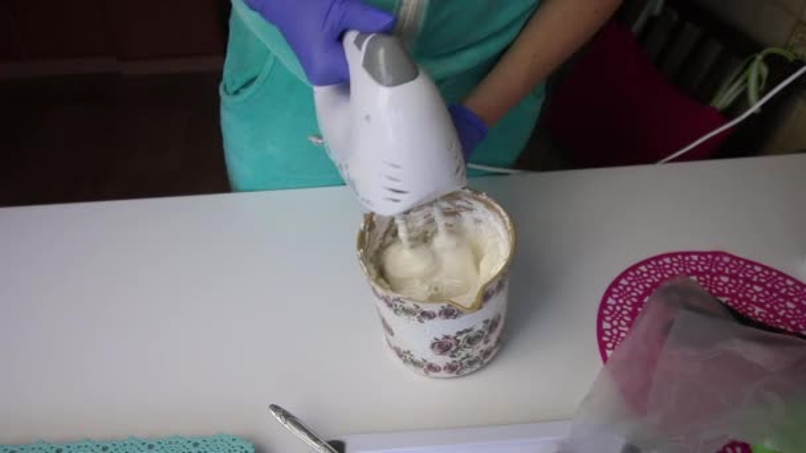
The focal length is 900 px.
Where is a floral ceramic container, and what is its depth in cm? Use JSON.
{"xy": [442, 319], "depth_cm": 85.8}
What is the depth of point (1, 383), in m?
0.98
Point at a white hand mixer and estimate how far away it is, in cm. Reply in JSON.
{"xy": [389, 129], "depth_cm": 75.8}
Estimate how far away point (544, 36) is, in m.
1.06
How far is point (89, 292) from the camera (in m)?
1.08
